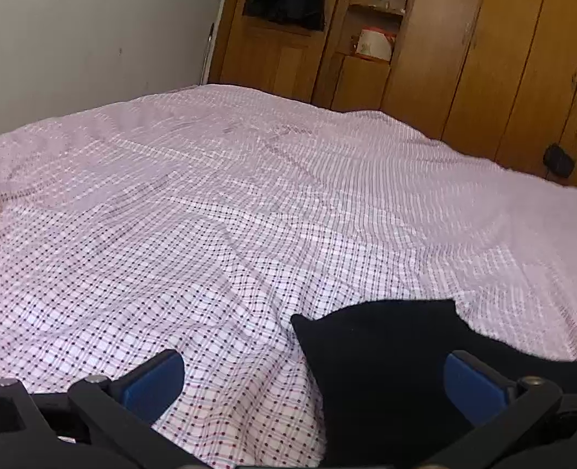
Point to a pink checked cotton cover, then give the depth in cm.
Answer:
[217,201], 49.9 cm

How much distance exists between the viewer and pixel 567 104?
92.60 inches

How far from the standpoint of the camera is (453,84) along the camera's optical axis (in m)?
2.500

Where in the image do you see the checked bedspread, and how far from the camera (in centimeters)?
(152, 223), 41.6 centimeters

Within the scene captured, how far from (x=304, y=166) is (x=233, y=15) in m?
3.571

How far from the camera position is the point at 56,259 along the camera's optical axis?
32.0 cm

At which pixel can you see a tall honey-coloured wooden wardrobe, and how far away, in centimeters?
(524, 36), 226.2 centimeters

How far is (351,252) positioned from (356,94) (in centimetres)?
277.2

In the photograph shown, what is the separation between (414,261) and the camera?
457 mm

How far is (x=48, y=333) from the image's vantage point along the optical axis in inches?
9.68

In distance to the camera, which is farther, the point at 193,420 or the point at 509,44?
the point at 509,44

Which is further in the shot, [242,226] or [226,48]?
[226,48]

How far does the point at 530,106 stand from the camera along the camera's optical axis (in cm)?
242.1

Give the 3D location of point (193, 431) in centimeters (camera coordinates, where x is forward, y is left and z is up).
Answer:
(21.1, 5.5, -11.0)

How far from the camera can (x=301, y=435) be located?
8.90 inches

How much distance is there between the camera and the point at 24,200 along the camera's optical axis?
0.401 meters

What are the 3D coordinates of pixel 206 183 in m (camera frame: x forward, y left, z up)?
(0.545, 0.109, 0.070)

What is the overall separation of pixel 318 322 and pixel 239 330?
0.203 feet

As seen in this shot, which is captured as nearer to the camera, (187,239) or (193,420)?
(193,420)

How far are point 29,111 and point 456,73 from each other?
266.8 cm
